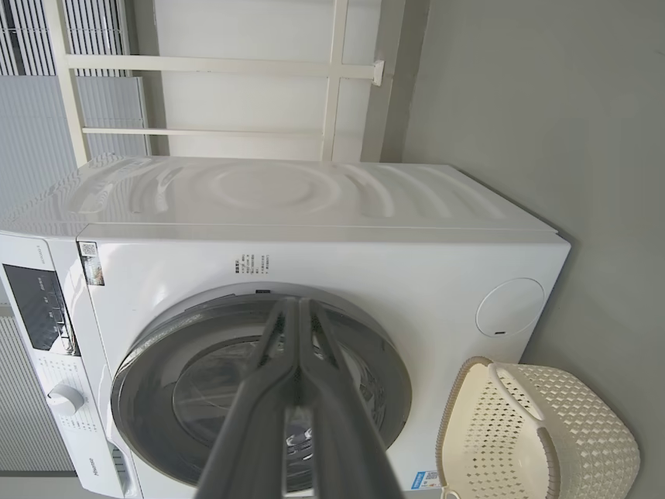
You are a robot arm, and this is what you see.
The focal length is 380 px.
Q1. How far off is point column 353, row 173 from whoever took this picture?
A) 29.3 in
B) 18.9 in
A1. A

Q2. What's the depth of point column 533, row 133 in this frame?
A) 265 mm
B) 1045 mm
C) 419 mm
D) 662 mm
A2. D

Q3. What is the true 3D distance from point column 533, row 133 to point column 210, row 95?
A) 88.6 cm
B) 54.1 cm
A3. A

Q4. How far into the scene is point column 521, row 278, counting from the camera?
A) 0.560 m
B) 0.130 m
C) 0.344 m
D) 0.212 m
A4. A

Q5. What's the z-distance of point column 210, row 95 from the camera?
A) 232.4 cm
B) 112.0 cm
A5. B

